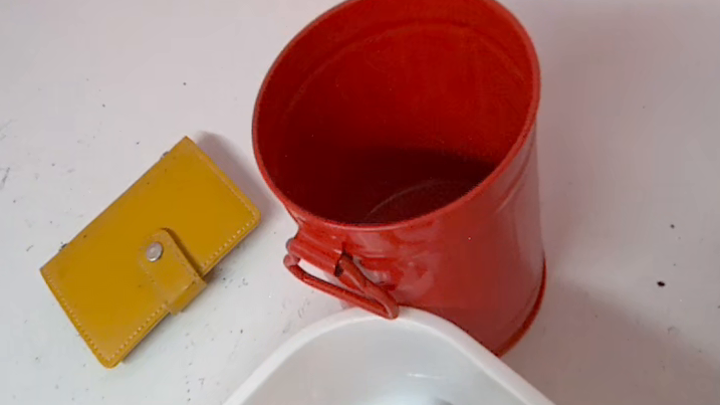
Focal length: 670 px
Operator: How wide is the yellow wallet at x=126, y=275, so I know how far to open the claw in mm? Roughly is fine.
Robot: 105
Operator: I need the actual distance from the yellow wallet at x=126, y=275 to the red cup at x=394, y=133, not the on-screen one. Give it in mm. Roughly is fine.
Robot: 159
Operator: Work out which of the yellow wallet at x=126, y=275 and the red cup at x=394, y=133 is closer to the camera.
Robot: red cup
